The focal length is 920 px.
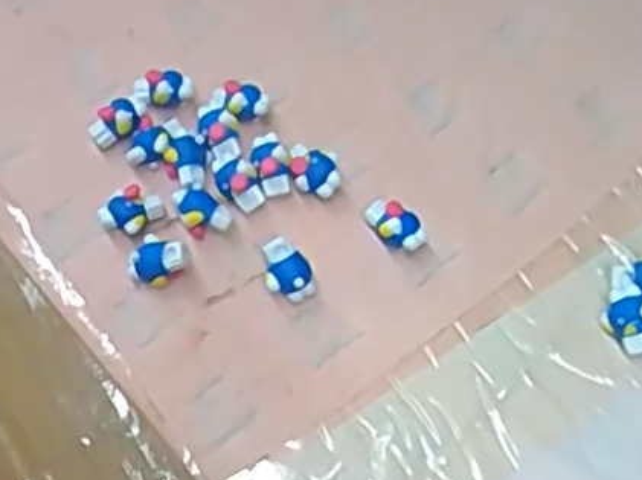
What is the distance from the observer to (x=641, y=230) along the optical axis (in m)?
0.33

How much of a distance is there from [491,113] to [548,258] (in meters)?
0.06

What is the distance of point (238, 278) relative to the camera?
31.6 cm

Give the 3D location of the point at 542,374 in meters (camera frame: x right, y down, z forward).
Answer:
(0.073, 0.044, 0.306)

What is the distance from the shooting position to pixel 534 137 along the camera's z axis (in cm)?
34.5

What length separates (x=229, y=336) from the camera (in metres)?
0.31

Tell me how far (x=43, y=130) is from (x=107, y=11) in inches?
2.21

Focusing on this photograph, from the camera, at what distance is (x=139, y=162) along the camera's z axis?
32.6 cm

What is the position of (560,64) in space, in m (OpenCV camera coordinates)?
(0.090, -0.066, 0.357)

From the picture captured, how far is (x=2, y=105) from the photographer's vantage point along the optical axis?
33.9 centimetres

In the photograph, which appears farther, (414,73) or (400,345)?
(414,73)

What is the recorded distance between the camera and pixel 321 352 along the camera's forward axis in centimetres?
30.6

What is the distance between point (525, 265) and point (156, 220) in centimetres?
12.9

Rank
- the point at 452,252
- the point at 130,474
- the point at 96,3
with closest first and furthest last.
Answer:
1. the point at 130,474
2. the point at 452,252
3. the point at 96,3

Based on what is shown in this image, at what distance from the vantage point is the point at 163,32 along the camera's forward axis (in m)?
0.36

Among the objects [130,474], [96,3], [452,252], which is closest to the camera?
[130,474]

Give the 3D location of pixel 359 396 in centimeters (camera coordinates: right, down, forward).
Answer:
(1.2, 5.1, 30.0)

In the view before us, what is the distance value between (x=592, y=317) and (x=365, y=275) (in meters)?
0.08

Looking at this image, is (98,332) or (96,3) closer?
(98,332)

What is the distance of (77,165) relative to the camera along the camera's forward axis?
1.082 feet

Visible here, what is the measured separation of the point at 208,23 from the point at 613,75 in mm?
155

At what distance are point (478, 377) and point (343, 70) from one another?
4.99 inches

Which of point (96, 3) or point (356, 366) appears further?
point (96, 3)
